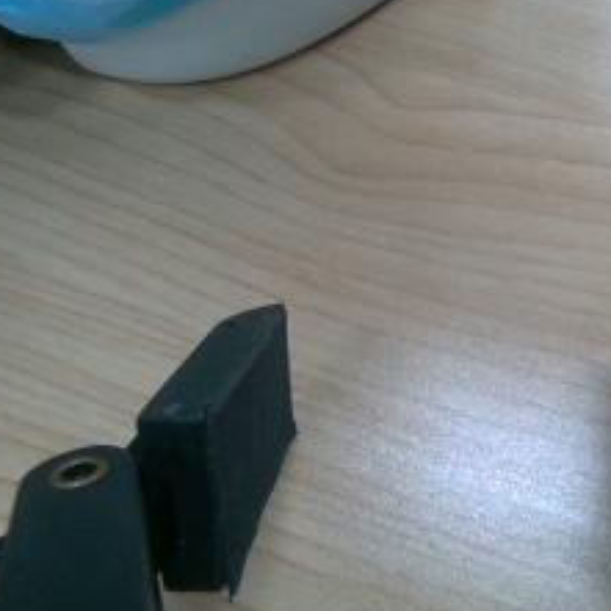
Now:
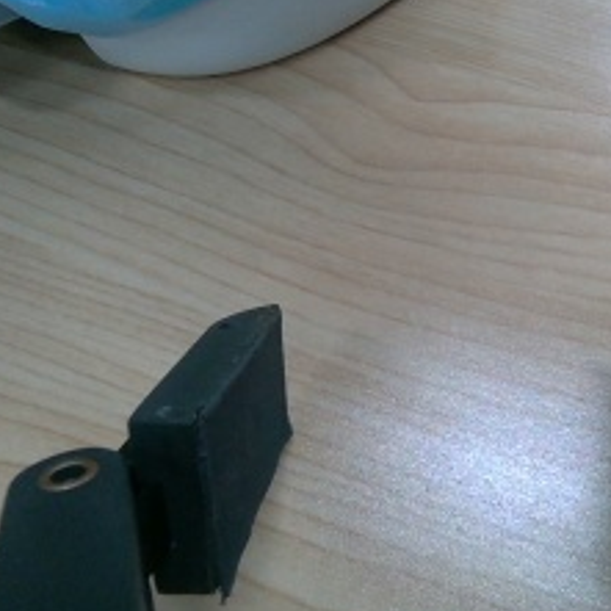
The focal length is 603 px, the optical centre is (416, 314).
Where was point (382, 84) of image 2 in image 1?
[364, 91]
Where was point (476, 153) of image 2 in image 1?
[457, 161]
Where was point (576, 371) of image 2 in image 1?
[552, 383]
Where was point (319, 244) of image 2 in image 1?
[296, 253]
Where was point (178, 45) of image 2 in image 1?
[157, 52]
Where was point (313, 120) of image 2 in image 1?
[294, 127]
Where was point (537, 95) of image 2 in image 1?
[520, 103]
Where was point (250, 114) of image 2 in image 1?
[230, 121]
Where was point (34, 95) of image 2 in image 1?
[14, 101]
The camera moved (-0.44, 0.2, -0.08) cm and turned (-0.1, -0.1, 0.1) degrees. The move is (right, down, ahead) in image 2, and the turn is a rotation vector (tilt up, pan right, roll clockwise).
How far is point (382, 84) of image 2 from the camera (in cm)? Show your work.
Same point in image 1: (364, 91)
Lens distortion: small
Without the rotation = (364, 91) rotated by (0.1, 0.1, -0.1) degrees = (365, 90)
Disparity in x = 365 - 382 = -17 px
Pixels from centre = 365 - 416 = -51 px
Depth = (focal length · move right - pixels from centre · move ahead) / disparity = (603 · (-0.44) - (-51) · (-0.08)) / (-17) = (-265.32 - 4.08) / (-17) = -269.4 / (-17) = 15.8 cm
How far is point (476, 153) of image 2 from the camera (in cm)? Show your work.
Same point in image 1: (457, 161)
Lens distortion: small
Without the rotation = (457, 161) rotated by (0.1, 0.1, -0.1) degrees = (458, 160)
Disparity in x = 458 - 476 = -18 px
Pixels from centre = 458 - 416 = 42 px
Depth = (focal length · move right - pixels from centre · move ahead) / disparity = (603 · (-0.44) - 42 · (-0.08)) / (-18) = (-265.32 - (-3.36)) / (-18) = -261.96 / (-18) = 14.6 cm
